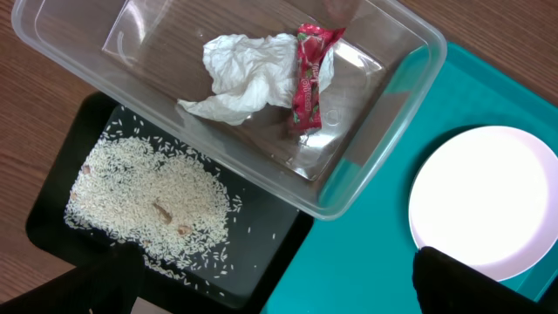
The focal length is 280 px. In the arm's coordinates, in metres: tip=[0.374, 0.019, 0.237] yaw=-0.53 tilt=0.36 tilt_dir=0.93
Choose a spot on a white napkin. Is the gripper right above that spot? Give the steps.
White napkin: pixel (250, 64)
Where the gripper would land: (272, 178)
Error right in the picture ≈ -0.022 m
Error up in the picture ≈ 0.107 m
Picture right, in the arm's axes = (cos(yaw), sin(yaw)) = (cos(-0.53), sin(-0.53)) = (0.863, -0.506)
Picture up, in the arm's axes = (-sin(yaw), cos(yaw)) = (0.506, 0.863)
Move = error right * picture right + error up * picture up = -0.022 * (0.863, -0.506) + 0.107 * (0.506, 0.863) = (0.035, 0.103) m
Target = tip + move = (0.374, 0.019) + (0.035, 0.103) = (0.409, 0.122) m
Length of the move = sqrt(0.035^2 + 0.103^2) = 0.109 m
Lined up (within 0.02 m)? 0.109 >= 0.02, so no
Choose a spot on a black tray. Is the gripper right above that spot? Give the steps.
Black tray: pixel (268, 215)
Where the gripper would land: (272, 178)
Error right in the picture ≈ -0.003 m
Error up in the picture ≈ -0.060 m
Picture right, in the arm's axes = (cos(yaw), sin(yaw)) = (cos(-0.53), sin(-0.53)) = (0.863, -0.506)
Picture up, in the arm's axes = (-sin(yaw), cos(yaw)) = (0.506, 0.863)
Move = error right * picture right + error up * picture up = -0.003 * (0.863, -0.506) + (-0.060) * (0.506, 0.863) = (-0.033, -0.050) m
Target = tip + move = (0.374, 0.019) + (-0.033, -0.050) = (0.341, -0.031) m
Length of the move = sqrt((-0.033)^2 + (-0.050)^2) = 0.060 m
Lined up (within 0.02 m)? 0.060 >= 0.02, so no
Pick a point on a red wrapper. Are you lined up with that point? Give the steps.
Red wrapper: pixel (318, 38)
Where the gripper would land: (272, 178)
Error right in the picture ≈ 0.049 m
Error up in the picture ≈ 0.139 m
Picture right, in the arm's axes = (cos(yaw), sin(yaw)) = (cos(-0.53), sin(-0.53)) = (0.863, -0.506)
Picture up, in the arm's axes = (-sin(yaw), cos(yaw)) = (0.506, 0.863)
Move = error right * picture right + error up * picture up = 0.049 * (0.863, -0.506) + 0.139 * (0.506, 0.863) = (0.113, 0.095) m
Target = tip + move = (0.374, 0.019) + (0.113, 0.095) = (0.487, 0.114) m
Length of the move = sqrt(0.113^2 + 0.095^2) = 0.148 m
Lined up (within 0.02 m)? 0.148 >= 0.02, so no
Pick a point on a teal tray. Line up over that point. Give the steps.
Teal tray: pixel (347, 275)
Where the gripper would land: (272, 178)
Error right in the picture ≈ 0.097 m
Error up in the picture ≈ -0.137 m
Picture right, in the arm's axes = (cos(yaw), sin(yaw)) = (cos(-0.53), sin(-0.53)) = (0.863, -0.506)
Picture up, in the arm's axes = (-sin(yaw), cos(yaw)) = (0.506, 0.863)
Move = error right * picture right + error up * picture up = 0.097 * (0.863, -0.506) + (-0.137) * (0.506, 0.863) = (0.014, -0.167) m
Target = tip + move = (0.374, 0.019) + (0.014, -0.167) = (0.388, -0.148) m
Length of the move = sqrt(0.014^2 + (-0.167)^2) = 0.168 m
Lined up to begin with (within 0.02 m)? 0.168 >= 0.02, so no
